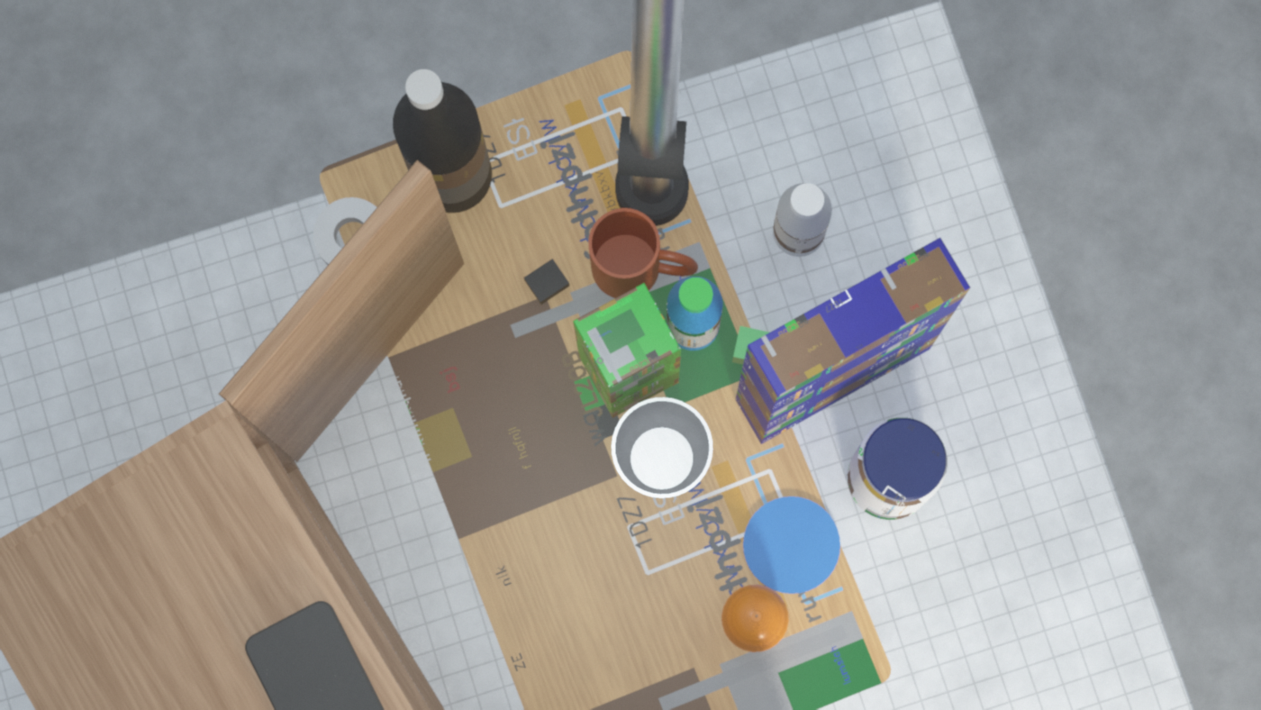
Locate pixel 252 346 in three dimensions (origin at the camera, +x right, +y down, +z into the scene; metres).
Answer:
(-0.357, -0.008, 2.290)

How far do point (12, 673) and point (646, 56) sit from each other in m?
0.840

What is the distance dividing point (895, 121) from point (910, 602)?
0.460 m

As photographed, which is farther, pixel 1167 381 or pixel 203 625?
pixel 1167 381

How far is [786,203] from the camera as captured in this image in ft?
7.220

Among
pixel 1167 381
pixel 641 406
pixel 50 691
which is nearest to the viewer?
pixel 50 691

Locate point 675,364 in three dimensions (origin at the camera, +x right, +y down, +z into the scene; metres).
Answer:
(0.040, 0.008, 2.163)

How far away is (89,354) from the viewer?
2.290m

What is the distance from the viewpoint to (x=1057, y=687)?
2.229m

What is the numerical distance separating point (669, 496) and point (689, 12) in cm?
98.3

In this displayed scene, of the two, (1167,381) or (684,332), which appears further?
(1167,381)

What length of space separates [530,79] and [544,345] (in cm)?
76.8

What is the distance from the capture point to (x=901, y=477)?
2.119m

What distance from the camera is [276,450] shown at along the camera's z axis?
7.002 ft

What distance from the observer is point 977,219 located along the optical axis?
7.561ft

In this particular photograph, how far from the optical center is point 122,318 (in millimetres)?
2295

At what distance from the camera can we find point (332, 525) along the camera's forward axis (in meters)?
2.253
